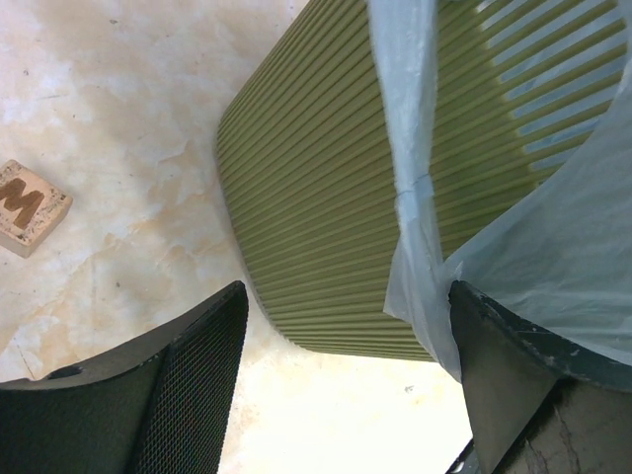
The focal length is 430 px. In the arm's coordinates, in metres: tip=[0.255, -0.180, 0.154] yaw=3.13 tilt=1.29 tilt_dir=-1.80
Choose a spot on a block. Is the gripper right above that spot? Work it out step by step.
Block: pixel (14, 209)
Where the gripper would land: (207, 334)
Error right in the image ≈ -0.104 m
Error up in the image ≈ 0.042 m
Image right, in the arm's axes = (cos(yaw), sin(yaw)) = (cos(3.13), sin(3.13)) = (-1.000, 0.012)
Image up, in the arm's axes = (-sin(yaw), cos(yaw)) = (-0.012, -1.000)
Move = error right · image right + error up · image up = -0.104 · (-1.000, 0.012) + 0.042 · (-0.012, -1.000) = (0.103, -0.043) m
New position = tip + move = (0.255, -0.180) + (0.103, -0.043) = (0.358, -0.223) m
Distance to move = √(0.103² + (-0.043)²) = 0.112 m
Lined up (within 0.02 m)? 0.112 ≥ 0.02, so no
